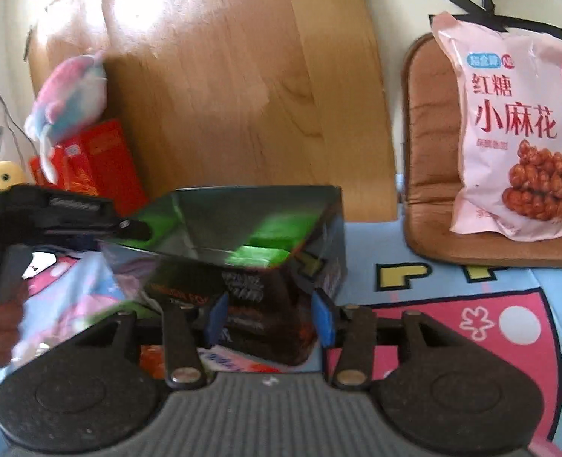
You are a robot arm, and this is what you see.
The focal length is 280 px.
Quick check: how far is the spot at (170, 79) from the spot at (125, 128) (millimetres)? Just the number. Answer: 136
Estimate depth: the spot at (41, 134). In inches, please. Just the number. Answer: 11.8
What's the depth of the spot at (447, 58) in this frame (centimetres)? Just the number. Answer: 23.4
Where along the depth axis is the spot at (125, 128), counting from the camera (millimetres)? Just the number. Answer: 417
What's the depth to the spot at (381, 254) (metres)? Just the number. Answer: 0.270
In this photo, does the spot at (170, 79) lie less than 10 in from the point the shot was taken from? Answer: No.
